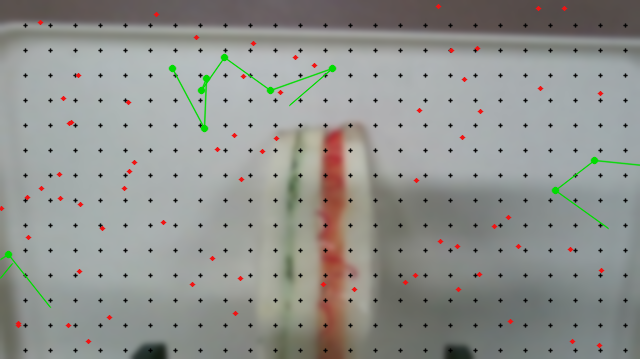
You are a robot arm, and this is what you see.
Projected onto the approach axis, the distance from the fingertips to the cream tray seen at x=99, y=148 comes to 108 mm.
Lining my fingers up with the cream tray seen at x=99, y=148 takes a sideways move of 123 mm left.
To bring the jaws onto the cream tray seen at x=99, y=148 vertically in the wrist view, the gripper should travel 66 mm up.
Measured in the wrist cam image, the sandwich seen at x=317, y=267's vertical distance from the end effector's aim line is 19 mm up.
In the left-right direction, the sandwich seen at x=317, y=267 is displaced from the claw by 1 mm right.
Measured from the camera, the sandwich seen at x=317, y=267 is 196 mm away.
